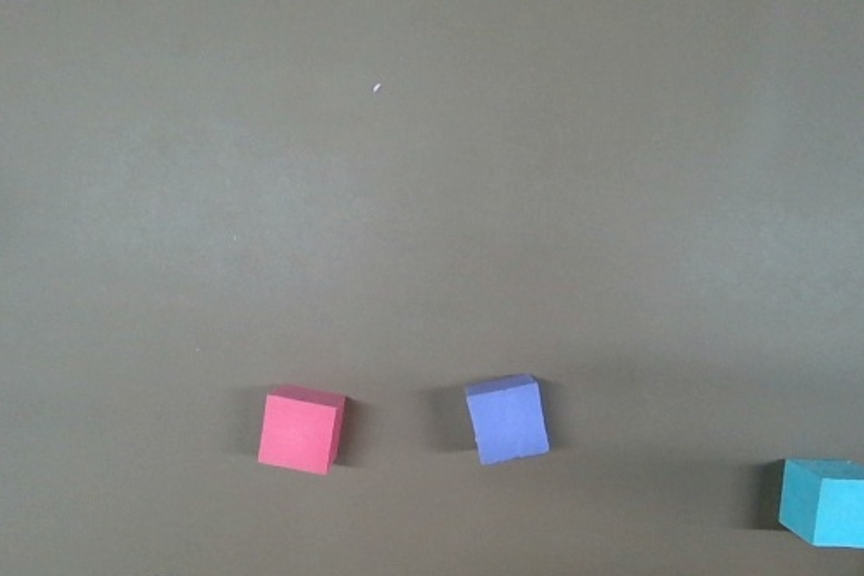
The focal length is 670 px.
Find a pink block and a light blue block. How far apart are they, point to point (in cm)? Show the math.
Pink block: pixel (300, 439), depth: about 55.8 cm
Light blue block: pixel (835, 502), depth: about 54.9 cm
Offset across the image: about 44.8 cm
Depth offset = 55.8 - 54.9 = 0.9 cm
Distance = sqrt(offset across the image^2 + depth offset^2) = sqrt(44.8^2 + 0.9^2) = 44.8 cm
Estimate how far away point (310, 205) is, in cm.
58.9
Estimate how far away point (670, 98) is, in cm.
56.8
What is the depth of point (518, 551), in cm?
62.6
